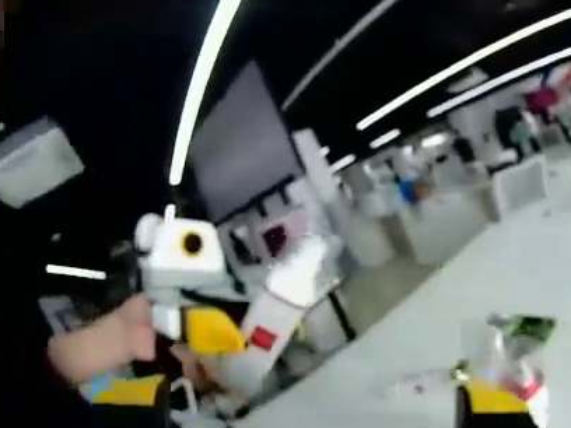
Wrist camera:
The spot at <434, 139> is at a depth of 16.5 feet.
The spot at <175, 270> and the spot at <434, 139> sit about 19.0 feet from each other.
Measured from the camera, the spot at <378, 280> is 10.8 feet away.
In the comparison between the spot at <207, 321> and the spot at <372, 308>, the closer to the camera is the spot at <207, 321>.
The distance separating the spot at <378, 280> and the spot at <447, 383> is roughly 10.1 feet.
